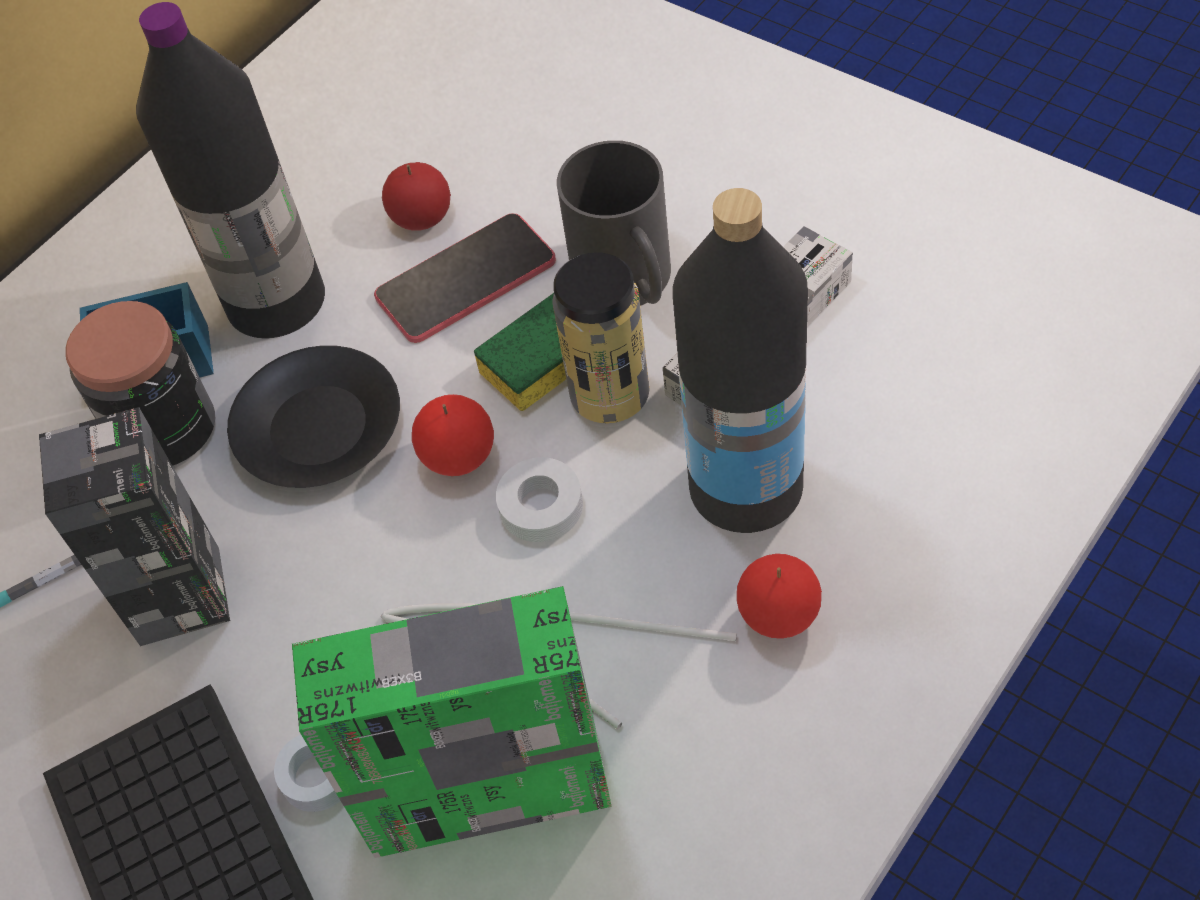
Prompt: How far does the camera sit from the bottle at x=742, y=369?
A: 1.1 feet
B: 1.9 feet
C: 0.6 feet
D: 3.4 feet
Response: D

Prompt: does the surface at x=233, y=767 exceed 2.1 feet in distance from the camera
A: No
B: Yes
Response: B

Prompt: How far is the mug at x=615, y=191 from me, looking through this camera?
A: 3.0 feet
B: 4.4 feet
Response: B

Prompt: What's the z-distance of the phone at x=464, y=277 from the camera?
A: 4.4 feet
B: 9.7 feet
C: 2.0 feet
D: 21.3 feet
Response: A

Prompt: Which is the far one, the surface at x=305, y=199 or the surface at x=269, y=199?
A: the surface at x=305, y=199
B: the surface at x=269, y=199
Response: A

Prompt: Estimate the true distance between the bottle at x=742, y=369 and the sponge at x=524, y=357.
A: 1.8 feet
B: 0.5 feet
C: 0.9 feet
D: 0.3 feet
Response: C

Prompt: what's the real distance the mug at x=615, y=191 to the surface at x=1156, y=571
A: 3.1 feet
B: 5.4 feet
C: 1.8 feet
D: 1.0 feet
Response: A

Prompt: what is distance between the surface at x=158, y=590 and the phone at x=464, y=277
A: 0.4 feet
B: 1.3 feet
C: 0.7 feet
D: 2.2 feet
Response: B

